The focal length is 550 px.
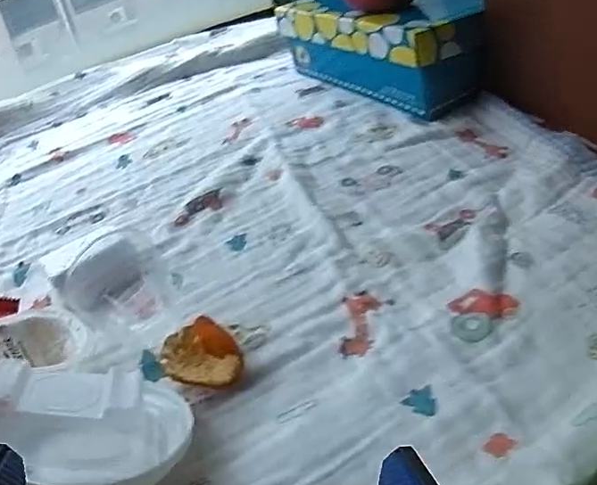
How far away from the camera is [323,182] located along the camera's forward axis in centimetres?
42.3

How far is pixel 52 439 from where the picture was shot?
203mm

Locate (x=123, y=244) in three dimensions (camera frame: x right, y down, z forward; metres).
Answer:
(-0.118, 0.000, 0.361)

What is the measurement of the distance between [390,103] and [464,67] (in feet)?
0.267

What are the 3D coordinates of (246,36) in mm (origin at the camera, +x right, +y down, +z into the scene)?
(-63, -288, 728)

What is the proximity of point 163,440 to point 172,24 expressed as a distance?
719 mm

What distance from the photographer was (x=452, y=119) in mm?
473

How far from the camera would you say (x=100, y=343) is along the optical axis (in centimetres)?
31.7

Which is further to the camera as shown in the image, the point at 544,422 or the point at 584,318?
the point at 584,318

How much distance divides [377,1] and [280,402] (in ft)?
1.258

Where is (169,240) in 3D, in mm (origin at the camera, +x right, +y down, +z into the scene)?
(-94, -2, 394)

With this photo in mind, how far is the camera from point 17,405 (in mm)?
208

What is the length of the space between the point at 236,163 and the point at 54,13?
1.447 ft

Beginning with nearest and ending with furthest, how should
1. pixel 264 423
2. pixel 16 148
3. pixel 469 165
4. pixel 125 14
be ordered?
pixel 264 423
pixel 469 165
pixel 16 148
pixel 125 14

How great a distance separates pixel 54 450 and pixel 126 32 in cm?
69.9

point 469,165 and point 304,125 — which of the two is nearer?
point 469,165

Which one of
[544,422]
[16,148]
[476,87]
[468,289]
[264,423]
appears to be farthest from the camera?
[16,148]

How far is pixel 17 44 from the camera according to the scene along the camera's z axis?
670 mm

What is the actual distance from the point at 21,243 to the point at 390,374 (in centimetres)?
33.3

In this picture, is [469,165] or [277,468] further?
[469,165]

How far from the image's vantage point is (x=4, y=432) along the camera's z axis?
19.9 centimetres

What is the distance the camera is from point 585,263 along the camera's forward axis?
0.987 feet

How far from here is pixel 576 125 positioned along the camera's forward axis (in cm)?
41.2
